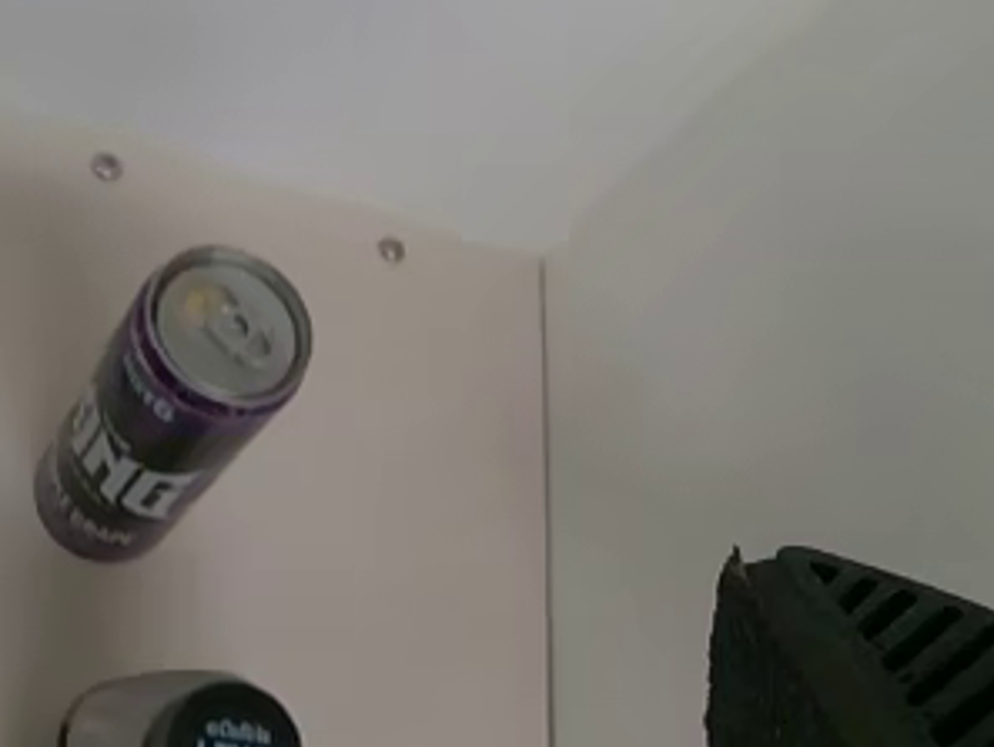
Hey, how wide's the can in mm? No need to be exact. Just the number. 53
